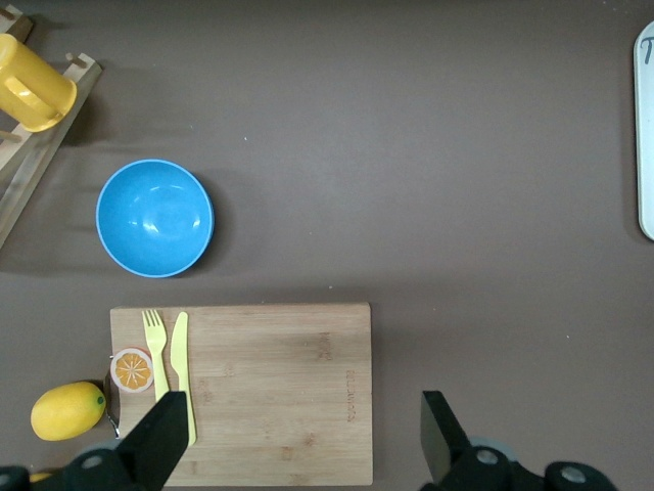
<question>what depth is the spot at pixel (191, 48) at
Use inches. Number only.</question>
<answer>19.1</answer>
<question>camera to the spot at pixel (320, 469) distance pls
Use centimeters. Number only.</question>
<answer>50.6</answer>
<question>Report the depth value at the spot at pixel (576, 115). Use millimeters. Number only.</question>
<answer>481</answer>
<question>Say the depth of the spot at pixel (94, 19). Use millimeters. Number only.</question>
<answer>486</answer>
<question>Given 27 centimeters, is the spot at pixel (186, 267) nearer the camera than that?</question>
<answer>No</answer>
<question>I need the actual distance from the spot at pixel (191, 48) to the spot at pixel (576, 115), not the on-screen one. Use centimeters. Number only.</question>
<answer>48.1</answer>
